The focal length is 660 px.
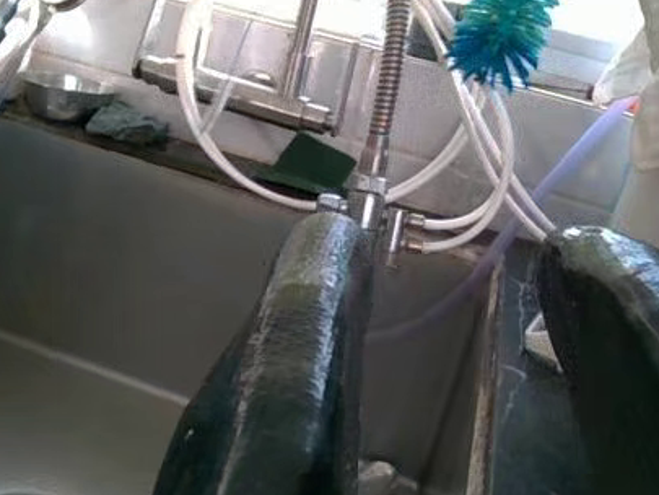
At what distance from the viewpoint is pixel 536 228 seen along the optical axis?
46.4 cm

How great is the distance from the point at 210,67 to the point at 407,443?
0.377 metres

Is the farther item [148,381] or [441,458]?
[148,381]

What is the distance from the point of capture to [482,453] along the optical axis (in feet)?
0.823

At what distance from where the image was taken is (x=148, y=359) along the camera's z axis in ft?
2.040

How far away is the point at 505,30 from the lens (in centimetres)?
37.7

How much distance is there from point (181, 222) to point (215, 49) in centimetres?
15.8

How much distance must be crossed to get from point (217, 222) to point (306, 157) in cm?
9.5

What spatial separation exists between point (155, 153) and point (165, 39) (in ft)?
0.345

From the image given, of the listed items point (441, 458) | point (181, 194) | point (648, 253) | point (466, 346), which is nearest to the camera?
point (648, 253)

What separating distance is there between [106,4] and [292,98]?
210mm

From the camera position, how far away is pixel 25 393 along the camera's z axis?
0.600m

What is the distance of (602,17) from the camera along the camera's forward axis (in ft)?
1.820

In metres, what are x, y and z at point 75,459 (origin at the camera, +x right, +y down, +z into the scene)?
(-0.203, 0.169, 0.541)

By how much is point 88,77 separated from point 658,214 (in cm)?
50.6

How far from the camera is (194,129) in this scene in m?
0.536

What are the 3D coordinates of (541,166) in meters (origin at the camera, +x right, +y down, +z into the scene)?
(0.171, -0.066, 0.518)

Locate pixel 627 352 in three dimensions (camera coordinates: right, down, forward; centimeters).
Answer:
(3.1, 1.1, 6.8)

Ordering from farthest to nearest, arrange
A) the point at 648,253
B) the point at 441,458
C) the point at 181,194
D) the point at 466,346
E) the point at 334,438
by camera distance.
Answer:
the point at 181,194 > the point at 466,346 > the point at 441,458 > the point at 648,253 > the point at 334,438

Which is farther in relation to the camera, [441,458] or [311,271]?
[441,458]

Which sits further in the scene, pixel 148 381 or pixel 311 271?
pixel 148 381

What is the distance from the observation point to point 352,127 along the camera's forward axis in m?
0.561

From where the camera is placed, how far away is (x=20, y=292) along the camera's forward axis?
64.3 cm
